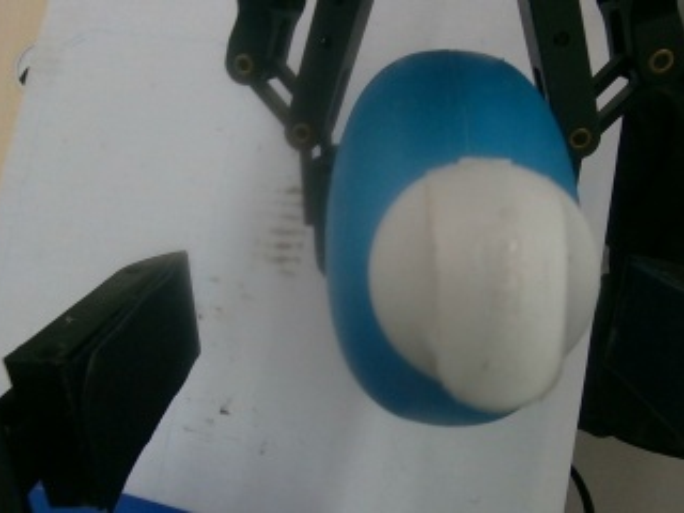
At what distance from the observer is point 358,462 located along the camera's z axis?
341 millimetres

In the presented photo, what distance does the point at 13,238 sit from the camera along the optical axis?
0.404 meters

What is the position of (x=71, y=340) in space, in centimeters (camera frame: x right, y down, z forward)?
(-4.4, 1.4, 7.6)

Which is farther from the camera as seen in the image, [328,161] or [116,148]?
[116,148]

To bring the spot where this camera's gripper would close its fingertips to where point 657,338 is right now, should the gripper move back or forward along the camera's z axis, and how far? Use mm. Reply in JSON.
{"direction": "back", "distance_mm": 20}

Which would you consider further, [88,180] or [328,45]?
[88,180]

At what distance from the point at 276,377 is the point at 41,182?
0.267 meters

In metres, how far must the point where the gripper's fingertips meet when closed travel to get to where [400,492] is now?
0.277

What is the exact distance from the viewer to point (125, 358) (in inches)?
3.37

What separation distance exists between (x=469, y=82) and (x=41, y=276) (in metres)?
0.416

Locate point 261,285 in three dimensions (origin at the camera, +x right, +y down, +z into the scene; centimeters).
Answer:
(-6.3, 2.3, 36.8)

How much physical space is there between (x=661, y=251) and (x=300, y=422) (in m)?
0.367

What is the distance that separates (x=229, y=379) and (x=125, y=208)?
168 millimetres

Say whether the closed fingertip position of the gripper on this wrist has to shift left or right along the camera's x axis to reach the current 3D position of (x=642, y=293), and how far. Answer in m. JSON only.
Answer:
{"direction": "right", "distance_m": 0.051}

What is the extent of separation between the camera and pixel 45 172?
40.7cm

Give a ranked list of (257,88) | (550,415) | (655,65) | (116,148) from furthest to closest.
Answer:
1. (116,148)
2. (550,415)
3. (257,88)
4. (655,65)

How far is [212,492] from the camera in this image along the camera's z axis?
35.4cm

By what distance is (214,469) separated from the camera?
0.355 meters

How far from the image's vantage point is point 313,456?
1.137 feet

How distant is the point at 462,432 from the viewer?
33.3 cm

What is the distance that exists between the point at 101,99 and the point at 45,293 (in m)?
0.173

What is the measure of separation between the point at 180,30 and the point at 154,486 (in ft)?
1.234

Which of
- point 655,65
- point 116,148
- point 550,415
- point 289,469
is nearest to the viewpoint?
point 655,65

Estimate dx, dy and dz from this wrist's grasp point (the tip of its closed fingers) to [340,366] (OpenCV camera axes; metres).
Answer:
(-0.014, 0.075, 0.237)

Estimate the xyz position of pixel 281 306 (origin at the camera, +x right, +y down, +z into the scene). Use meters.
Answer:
(-0.047, 0.039, 0.363)

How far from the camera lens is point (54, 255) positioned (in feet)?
1.300

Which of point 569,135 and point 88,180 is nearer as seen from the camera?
point 569,135
